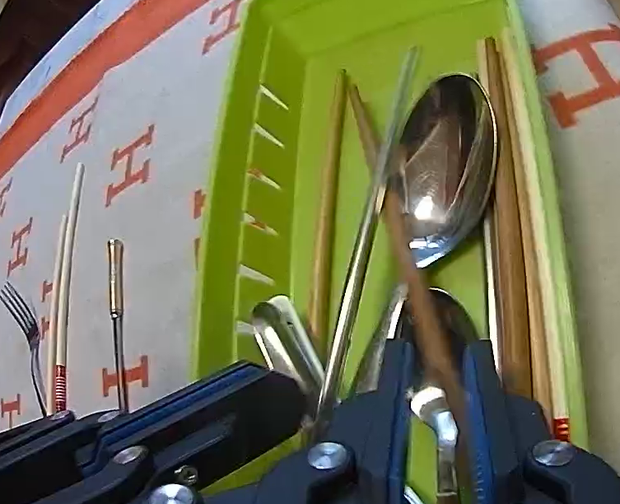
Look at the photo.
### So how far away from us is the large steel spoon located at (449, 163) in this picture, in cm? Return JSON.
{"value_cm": 15.7}

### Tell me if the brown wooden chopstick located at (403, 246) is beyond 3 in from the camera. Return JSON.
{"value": true}

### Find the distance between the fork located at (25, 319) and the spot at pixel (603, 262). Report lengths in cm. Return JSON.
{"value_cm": 38.3}

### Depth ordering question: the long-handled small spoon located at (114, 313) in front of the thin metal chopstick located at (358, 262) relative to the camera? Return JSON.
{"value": false}

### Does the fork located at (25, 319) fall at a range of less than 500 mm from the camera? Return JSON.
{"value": true}

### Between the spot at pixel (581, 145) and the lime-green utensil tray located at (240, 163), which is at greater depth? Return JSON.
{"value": "lime-green utensil tray located at (240, 163)"}

